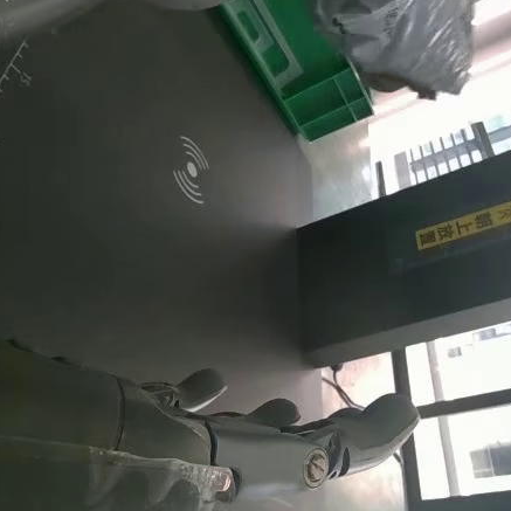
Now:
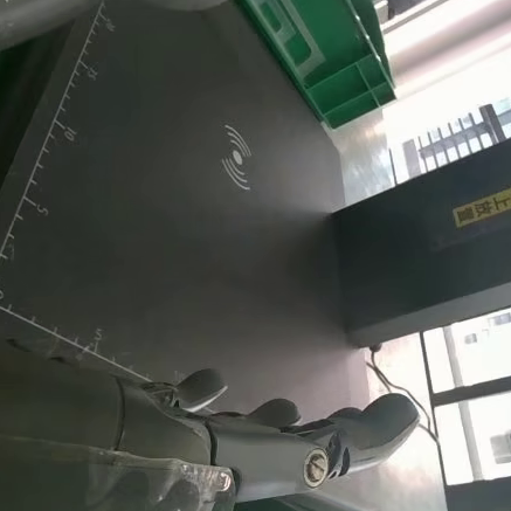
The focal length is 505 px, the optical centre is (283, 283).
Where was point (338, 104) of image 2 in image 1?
[315, 117]
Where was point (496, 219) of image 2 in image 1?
[458, 243]
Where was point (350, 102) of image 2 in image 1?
[327, 115]
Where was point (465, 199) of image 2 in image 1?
[430, 221]
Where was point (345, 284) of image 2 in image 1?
[305, 303]
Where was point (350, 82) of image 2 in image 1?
[327, 95]
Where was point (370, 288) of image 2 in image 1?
[329, 308]
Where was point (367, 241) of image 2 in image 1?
[330, 259]
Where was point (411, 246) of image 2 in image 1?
[372, 266]
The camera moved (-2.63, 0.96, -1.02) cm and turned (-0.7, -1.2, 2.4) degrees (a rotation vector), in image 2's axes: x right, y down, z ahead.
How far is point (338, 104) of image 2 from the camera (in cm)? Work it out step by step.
Match in image 1: (315, 117)
Lens distortion: small
With the camera's turn undone = (315, 117) rotated by (0.7, 1.2, -2.4) degrees = (319, 108)
Disparity in x = 319 - 338 = -19 px
Pixels from centre = 319 - 283 = 36 px
Depth = (focal length * move right - pixels from centre * move ahead) / disparity = (505 * (-2.63) - 36 * (-1.02)) / (-19) = (-1328.15 - (-36.72)) / (-19) = -1291.43 / (-19) = 68.0 cm
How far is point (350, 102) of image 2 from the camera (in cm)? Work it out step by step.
Match in image 1: (327, 115)
Lens distortion: small
With the camera's turn undone = (327, 115) rotated by (0.7, 1.2, -2.4) degrees = (331, 106)
Disparity in x = 331 - 350 = -19 px
Pixels from centre = 331 - 283 = 48 px
Depth = (focal length * move right - pixels from centre * move ahead) / disparity = (505 * (-2.63) - 48 * (-1.02)) / (-19) = (-1328.15 - (-48.96)) / (-19) = -1279.19 / (-19) = 67.3 cm
